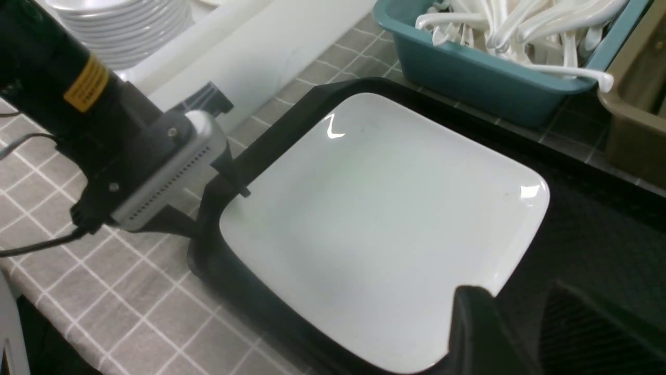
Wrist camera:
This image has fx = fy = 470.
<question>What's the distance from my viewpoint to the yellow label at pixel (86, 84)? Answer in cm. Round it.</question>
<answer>28 centimeters.</answer>
